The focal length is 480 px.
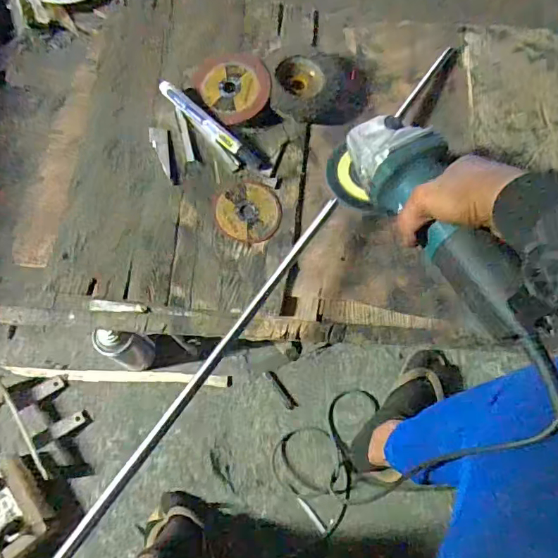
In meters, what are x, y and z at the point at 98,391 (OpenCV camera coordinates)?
(-0.320, 0.200, 0.861)

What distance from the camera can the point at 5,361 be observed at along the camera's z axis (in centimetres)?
88.5

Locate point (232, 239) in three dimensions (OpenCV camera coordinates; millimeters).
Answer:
(-50, -43, 517)

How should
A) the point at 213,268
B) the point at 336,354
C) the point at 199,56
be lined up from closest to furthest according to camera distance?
1. the point at 213,268
2. the point at 199,56
3. the point at 336,354

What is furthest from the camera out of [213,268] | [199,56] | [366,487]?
[366,487]

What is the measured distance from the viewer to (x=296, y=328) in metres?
0.508

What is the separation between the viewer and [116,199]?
0.509 metres

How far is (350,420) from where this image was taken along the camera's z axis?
2.795 feet

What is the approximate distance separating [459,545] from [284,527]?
0.447 metres

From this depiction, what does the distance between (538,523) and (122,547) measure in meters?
0.651

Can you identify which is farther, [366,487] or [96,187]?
[366,487]

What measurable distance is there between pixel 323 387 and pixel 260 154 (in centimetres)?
48.2

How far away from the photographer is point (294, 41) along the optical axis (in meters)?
0.592

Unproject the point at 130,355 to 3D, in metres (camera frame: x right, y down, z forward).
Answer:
(-0.255, 0.131, 0.831)

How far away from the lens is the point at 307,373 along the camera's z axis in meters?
0.878

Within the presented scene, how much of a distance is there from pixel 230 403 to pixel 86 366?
0.276 meters

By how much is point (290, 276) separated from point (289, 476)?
457 mm

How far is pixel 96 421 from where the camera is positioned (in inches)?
33.33

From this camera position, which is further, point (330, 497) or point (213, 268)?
point (330, 497)

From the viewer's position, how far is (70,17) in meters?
0.986

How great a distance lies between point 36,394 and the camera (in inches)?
32.97

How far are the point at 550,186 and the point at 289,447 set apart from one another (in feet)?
1.872
